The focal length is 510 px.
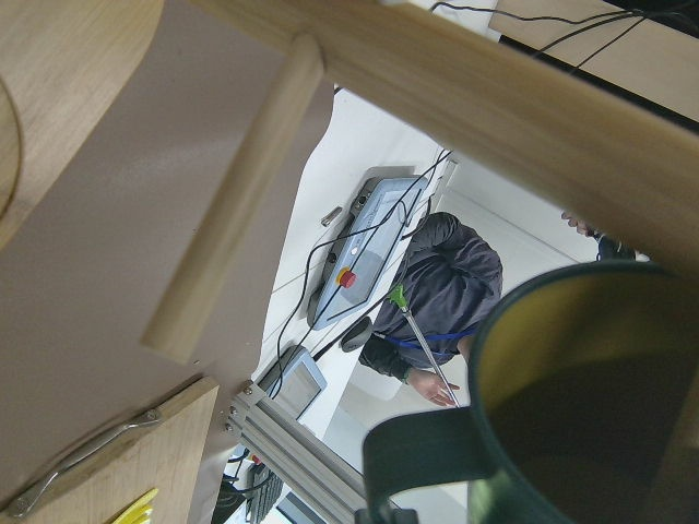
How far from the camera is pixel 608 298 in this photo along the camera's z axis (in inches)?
5.42

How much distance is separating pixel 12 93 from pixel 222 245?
146mm

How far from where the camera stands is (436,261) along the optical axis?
1615mm

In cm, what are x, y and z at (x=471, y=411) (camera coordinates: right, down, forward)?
(2.8, 3.3, 11.6)

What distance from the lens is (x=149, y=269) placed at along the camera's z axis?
0.321 m

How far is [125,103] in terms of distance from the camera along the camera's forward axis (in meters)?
0.239

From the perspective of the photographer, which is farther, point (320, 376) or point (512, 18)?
point (320, 376)

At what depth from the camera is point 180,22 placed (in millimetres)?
239

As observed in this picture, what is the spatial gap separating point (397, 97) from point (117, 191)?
7.75 inches

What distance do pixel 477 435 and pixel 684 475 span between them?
4.1 cm

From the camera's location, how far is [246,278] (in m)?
0.432

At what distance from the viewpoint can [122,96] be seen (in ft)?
0.775

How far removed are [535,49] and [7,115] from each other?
2.701 ft

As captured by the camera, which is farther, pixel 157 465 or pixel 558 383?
pixel 157 465

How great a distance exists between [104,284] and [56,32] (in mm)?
149

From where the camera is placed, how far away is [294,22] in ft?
0.405

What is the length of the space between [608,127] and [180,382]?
0.413 meters

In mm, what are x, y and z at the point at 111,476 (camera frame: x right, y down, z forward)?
(-187, 166, 397)

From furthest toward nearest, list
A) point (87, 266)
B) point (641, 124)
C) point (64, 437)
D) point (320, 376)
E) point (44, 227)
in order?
1. point (320, 376)
2. point (64, 437)
3. point (87, 266)
4. point (44, 227)
5. point (641, 124)

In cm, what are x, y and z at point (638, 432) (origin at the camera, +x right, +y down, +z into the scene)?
(9.1, 5.3, 16.0)

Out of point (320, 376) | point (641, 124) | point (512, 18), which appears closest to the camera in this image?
point (641, 124)

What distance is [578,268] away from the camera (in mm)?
134
